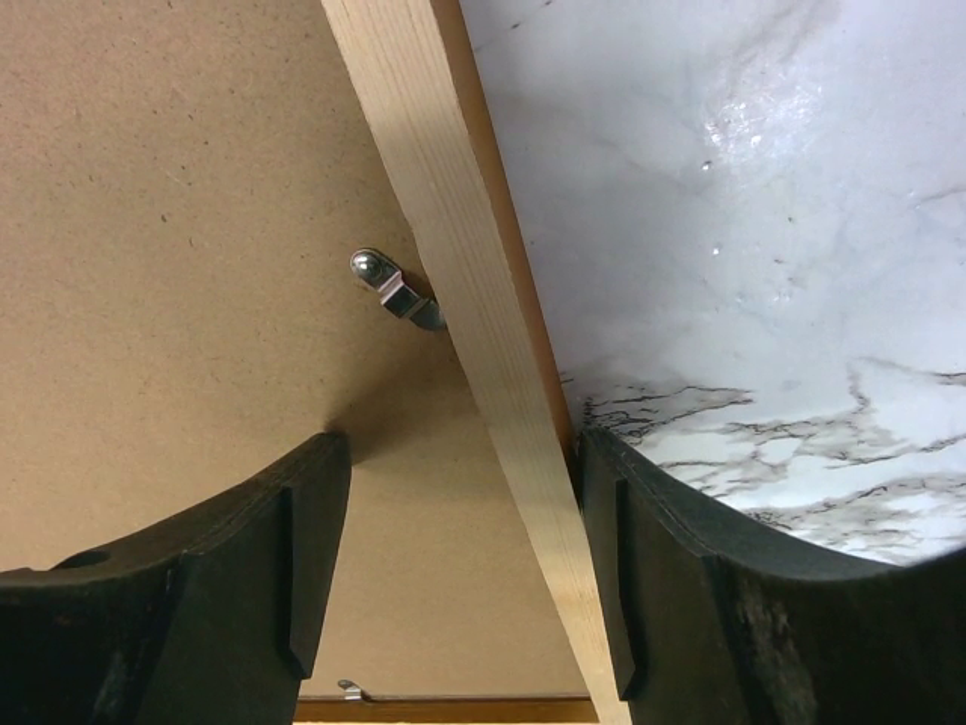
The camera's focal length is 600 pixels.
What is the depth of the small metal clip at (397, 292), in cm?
12.7
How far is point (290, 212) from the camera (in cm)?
11.8
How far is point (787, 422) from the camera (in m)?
0.145
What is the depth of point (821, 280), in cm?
12.0
